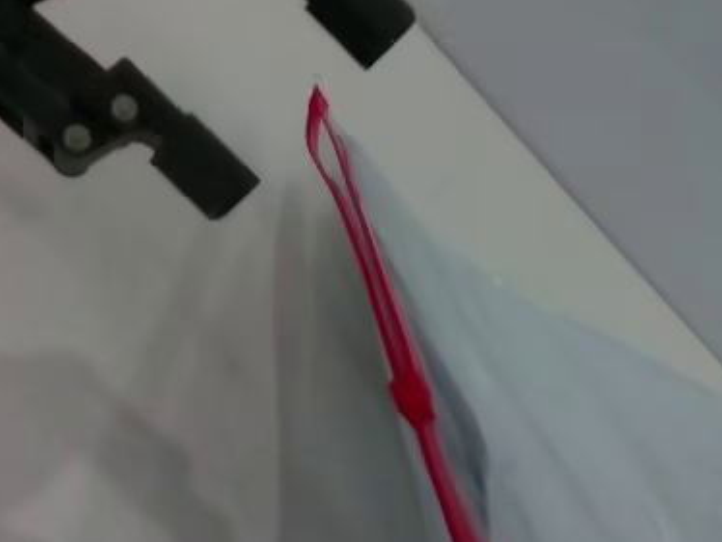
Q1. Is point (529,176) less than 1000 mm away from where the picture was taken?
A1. Yep

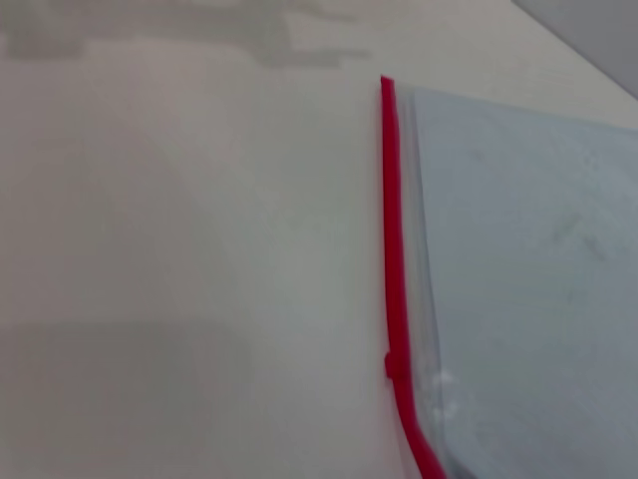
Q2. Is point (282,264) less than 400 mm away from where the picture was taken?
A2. Yep

